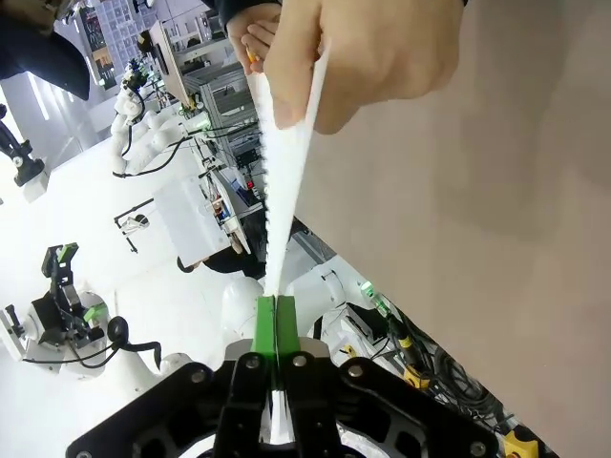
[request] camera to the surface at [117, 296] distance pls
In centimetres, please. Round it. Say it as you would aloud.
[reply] two hundred eighty-seven centimetres
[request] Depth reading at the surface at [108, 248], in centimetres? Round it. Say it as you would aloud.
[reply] two hundred eighty-eight centimetres
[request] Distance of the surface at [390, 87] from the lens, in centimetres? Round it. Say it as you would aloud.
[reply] thirteen centimetres
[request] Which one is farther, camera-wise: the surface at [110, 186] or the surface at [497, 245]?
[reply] the surface at [110, 186]
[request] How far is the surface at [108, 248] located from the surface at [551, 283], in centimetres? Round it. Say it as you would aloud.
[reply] three hundred thirty-four centimetres
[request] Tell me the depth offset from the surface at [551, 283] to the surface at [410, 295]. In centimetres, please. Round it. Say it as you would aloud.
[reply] twenty-five centimetres
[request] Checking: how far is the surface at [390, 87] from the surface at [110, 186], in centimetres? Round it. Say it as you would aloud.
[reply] three hundred twenty-eight centimetres
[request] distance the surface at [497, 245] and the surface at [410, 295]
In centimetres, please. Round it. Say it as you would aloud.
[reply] twenty-two centimetres
